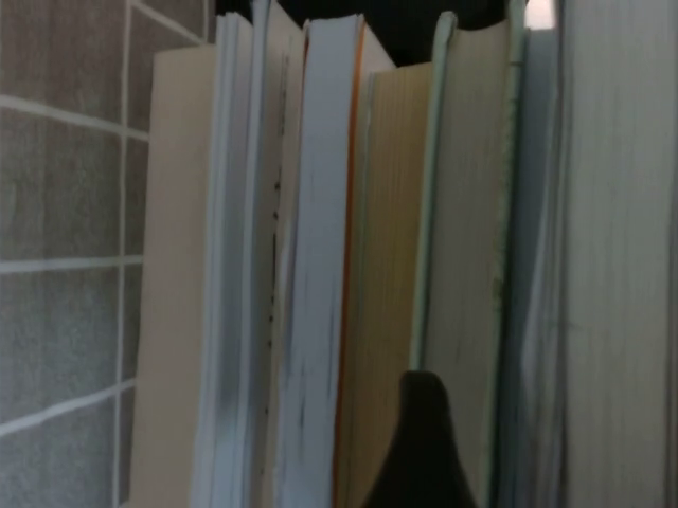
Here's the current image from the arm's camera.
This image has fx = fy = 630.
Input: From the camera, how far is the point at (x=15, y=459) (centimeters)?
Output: From the viewpoint of this photo, the point at (x=15, y=459) is 15.6 cm away.
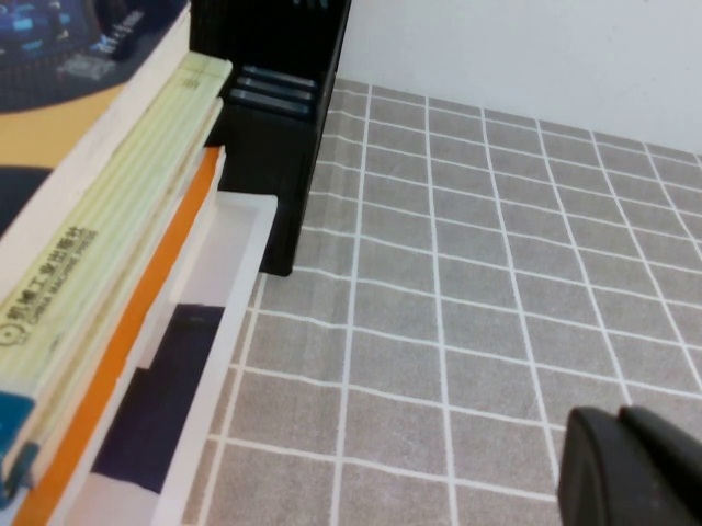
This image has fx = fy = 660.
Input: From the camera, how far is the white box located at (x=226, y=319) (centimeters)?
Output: From the viewpoint of this photo, the white box located at (x=226, y=319) is 26.5 cm away.
